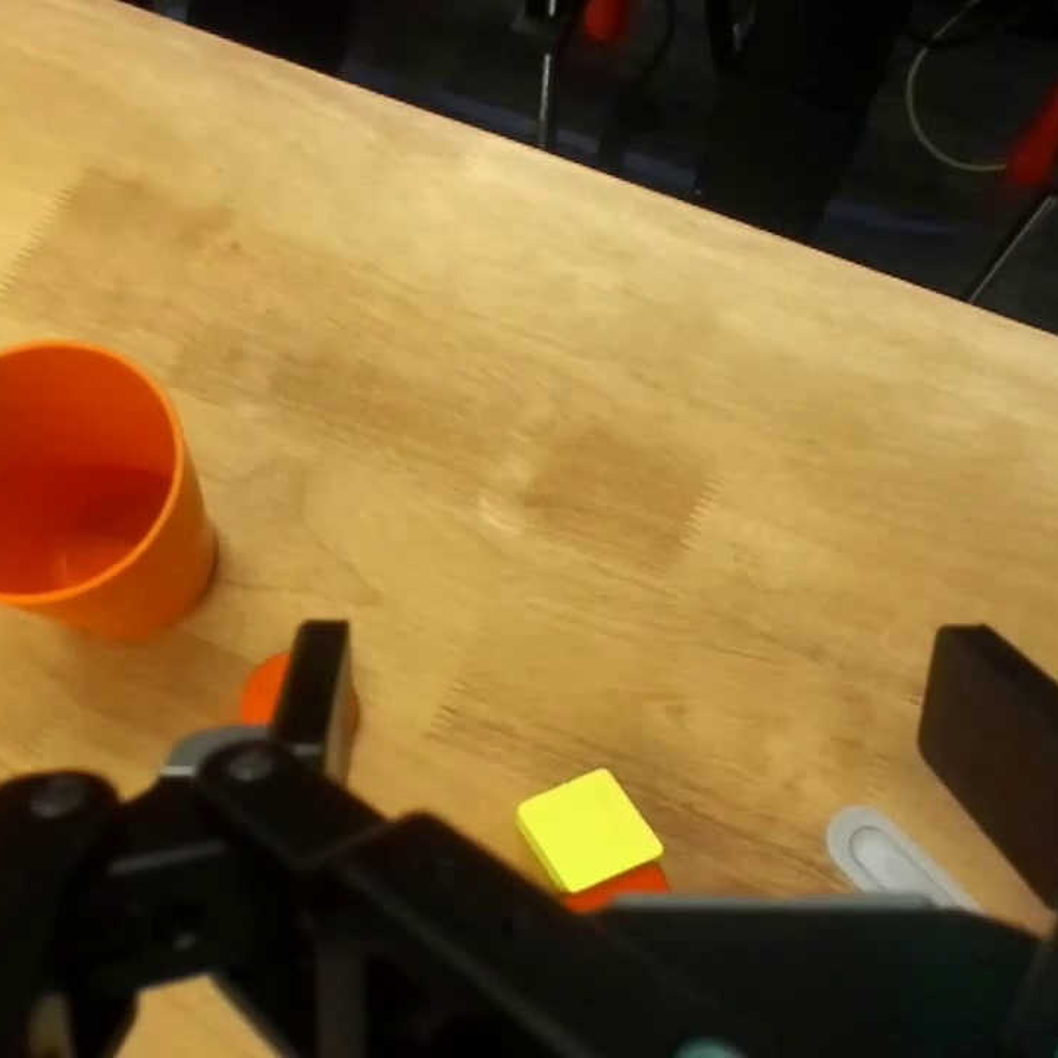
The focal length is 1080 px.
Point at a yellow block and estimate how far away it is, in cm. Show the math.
Position in the image: (584, 828)
Opposite edges: (536, 853), (637, 809)
Apparent span = √((637 − 536)² + (853 − 809)²) = 110 px
Real span ≈ 3.1 cm
Depth = focal length × real span / apparent span = 1080 × 3.1 / 110 = 30.4 cm
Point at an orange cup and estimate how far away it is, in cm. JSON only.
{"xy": [60, 526], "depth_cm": 36.6}
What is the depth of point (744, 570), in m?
0.359
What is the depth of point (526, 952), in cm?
8.1
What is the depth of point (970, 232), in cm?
127.7
